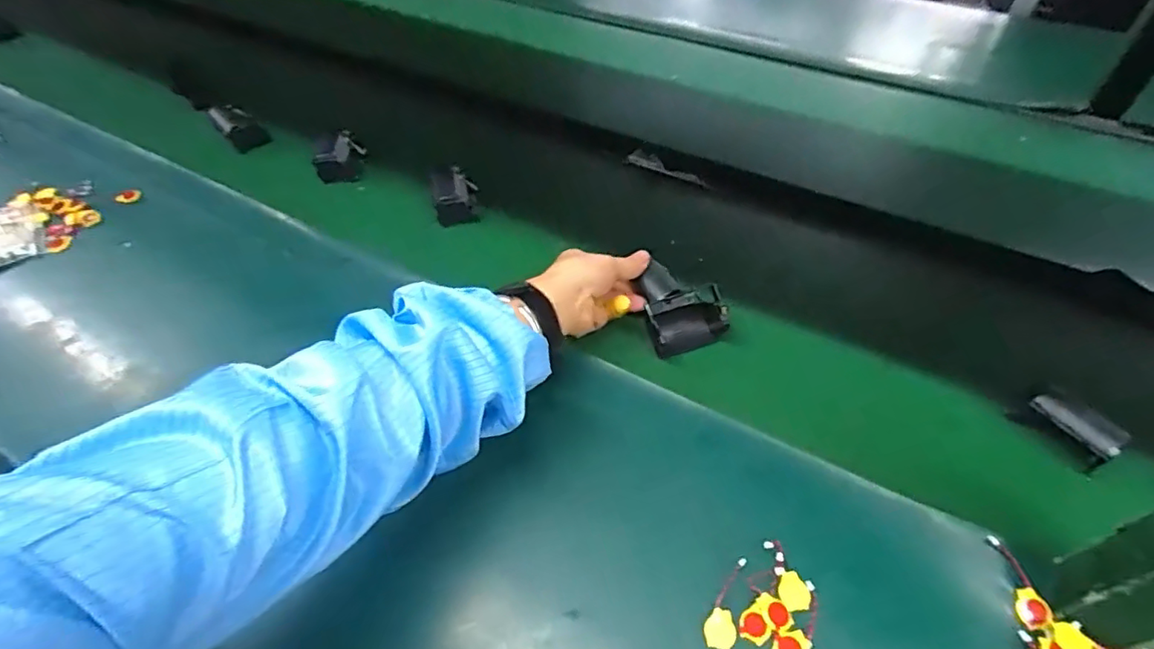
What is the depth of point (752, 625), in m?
0.382
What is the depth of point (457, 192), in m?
0.649
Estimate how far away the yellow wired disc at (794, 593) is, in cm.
39.5
